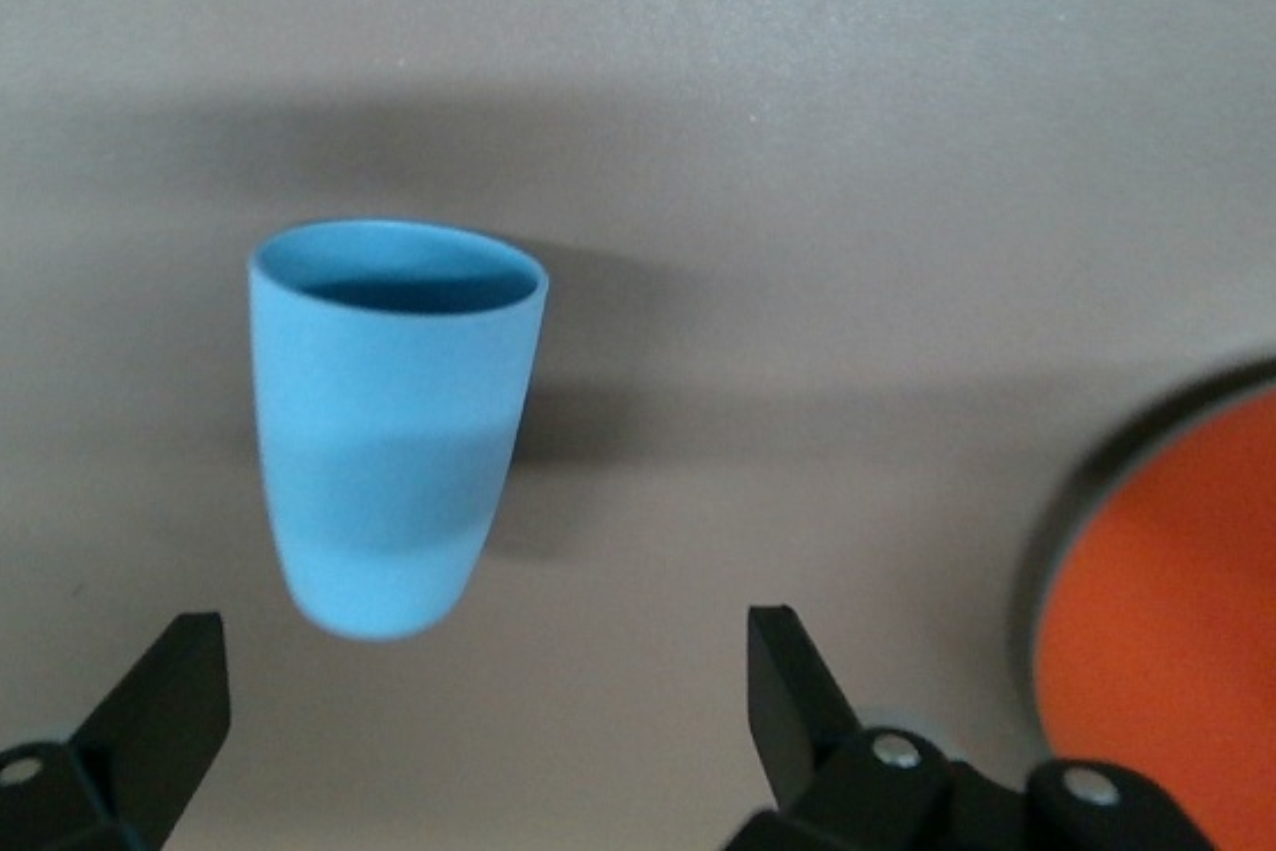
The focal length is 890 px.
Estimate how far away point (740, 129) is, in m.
0.250
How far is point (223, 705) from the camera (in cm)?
14.9
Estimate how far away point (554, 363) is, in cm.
27.4
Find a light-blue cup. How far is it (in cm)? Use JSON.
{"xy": [395, 329], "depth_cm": 20.9}
